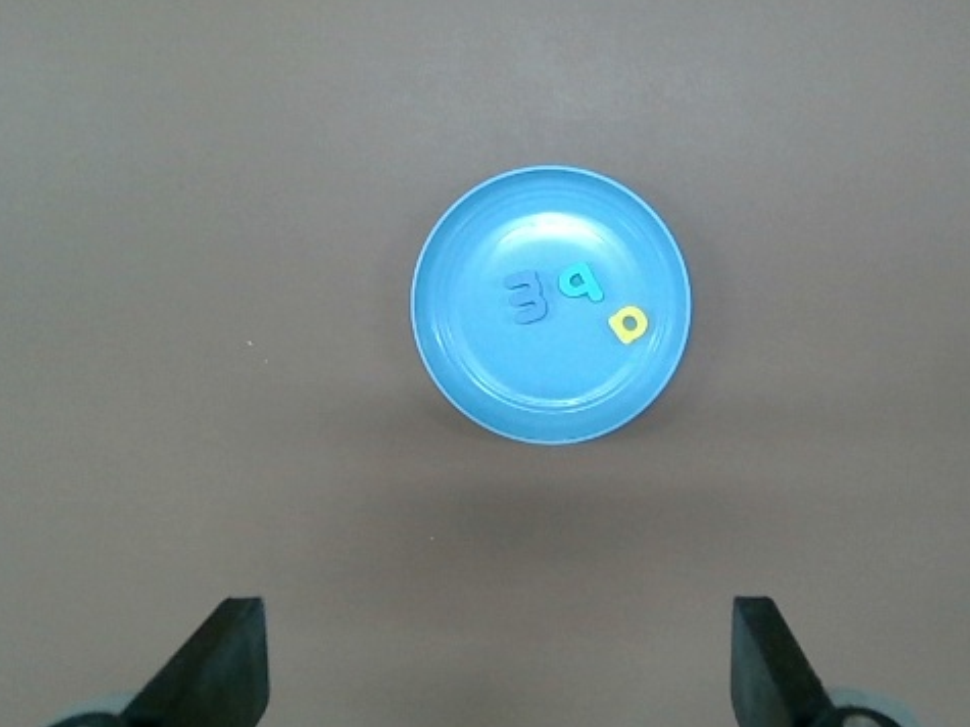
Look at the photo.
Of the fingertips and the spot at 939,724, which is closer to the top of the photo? The fingertips
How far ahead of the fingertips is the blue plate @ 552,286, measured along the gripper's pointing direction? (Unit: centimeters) 41.1 centimeters
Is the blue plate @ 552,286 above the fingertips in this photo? Yes
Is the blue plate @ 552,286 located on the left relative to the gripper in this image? No
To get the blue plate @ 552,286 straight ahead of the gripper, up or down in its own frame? Up
